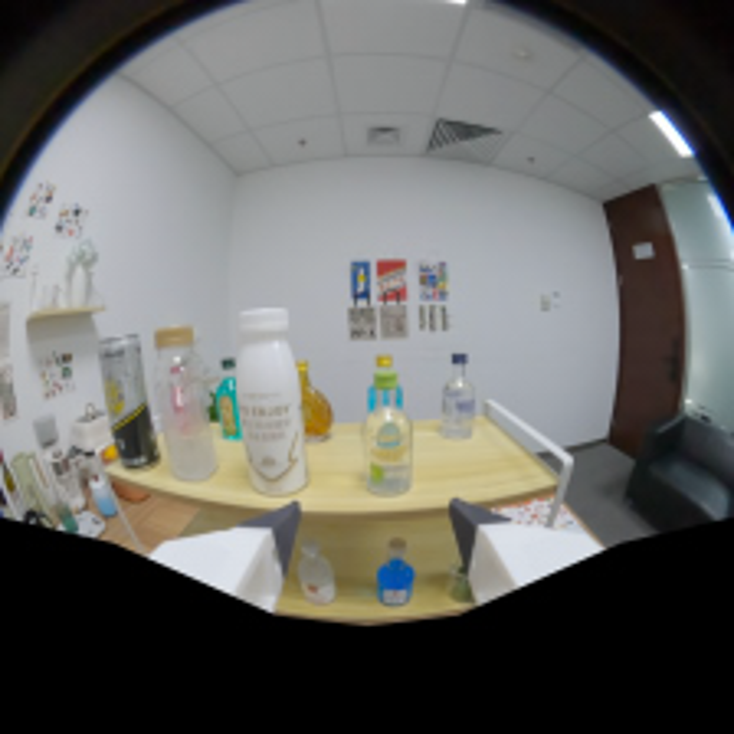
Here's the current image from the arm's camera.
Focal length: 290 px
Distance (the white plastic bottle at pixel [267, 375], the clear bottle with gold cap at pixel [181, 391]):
3.5 inches.
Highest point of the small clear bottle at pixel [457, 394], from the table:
3.7 inches.
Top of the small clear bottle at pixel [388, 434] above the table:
3.7 inches.
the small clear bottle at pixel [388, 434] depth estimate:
8.1 inches.
